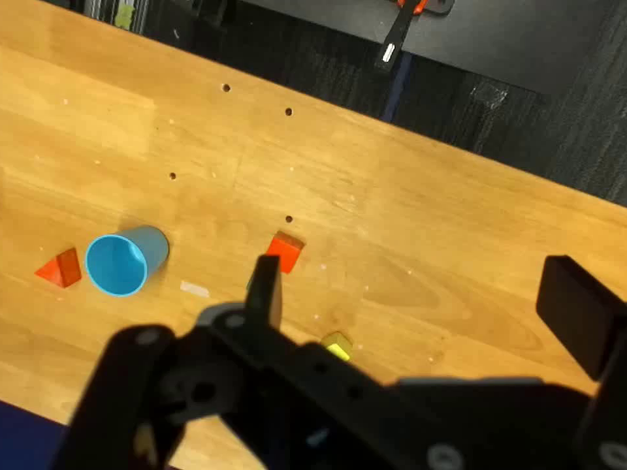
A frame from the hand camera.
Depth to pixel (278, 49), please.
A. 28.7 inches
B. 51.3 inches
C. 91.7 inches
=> B
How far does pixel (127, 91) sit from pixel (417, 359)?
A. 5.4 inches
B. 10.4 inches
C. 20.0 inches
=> C
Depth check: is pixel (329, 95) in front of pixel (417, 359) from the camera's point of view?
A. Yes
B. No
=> B
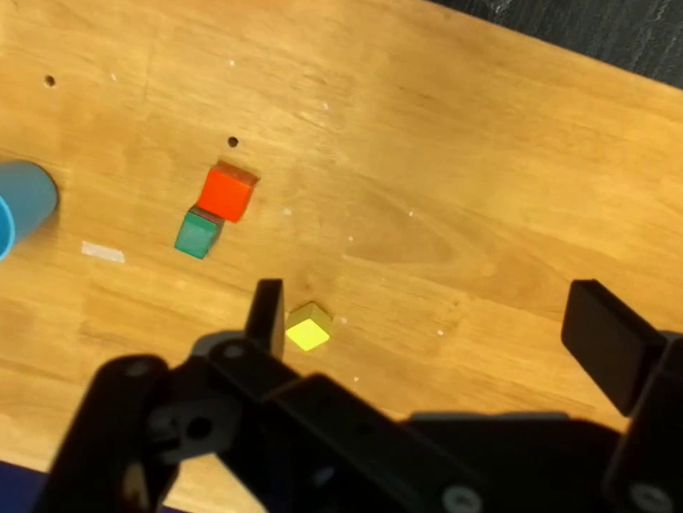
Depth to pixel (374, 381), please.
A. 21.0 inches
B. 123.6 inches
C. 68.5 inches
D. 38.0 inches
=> A
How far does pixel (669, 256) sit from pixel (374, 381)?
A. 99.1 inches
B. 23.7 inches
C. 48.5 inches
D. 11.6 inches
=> D
